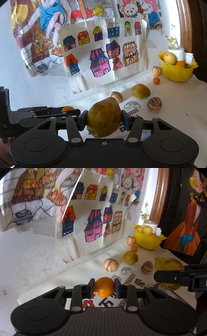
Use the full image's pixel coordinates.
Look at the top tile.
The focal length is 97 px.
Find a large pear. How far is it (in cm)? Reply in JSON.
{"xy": [104, 119], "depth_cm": 10.9}
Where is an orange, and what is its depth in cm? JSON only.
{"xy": [68, 108], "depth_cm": 22.3}
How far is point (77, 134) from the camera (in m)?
0.063
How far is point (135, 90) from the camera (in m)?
0.331
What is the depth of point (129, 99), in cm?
36.1
